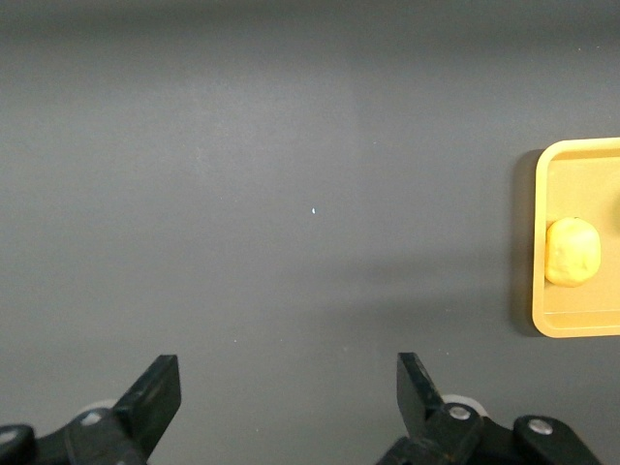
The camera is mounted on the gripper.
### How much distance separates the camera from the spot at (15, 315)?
54.1 cm

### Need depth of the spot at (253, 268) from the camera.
52.8 cm

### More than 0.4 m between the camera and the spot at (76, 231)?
yes

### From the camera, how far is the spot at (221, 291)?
53.3 cm

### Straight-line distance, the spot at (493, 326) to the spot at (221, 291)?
39.3 cm

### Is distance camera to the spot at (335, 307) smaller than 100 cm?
yes

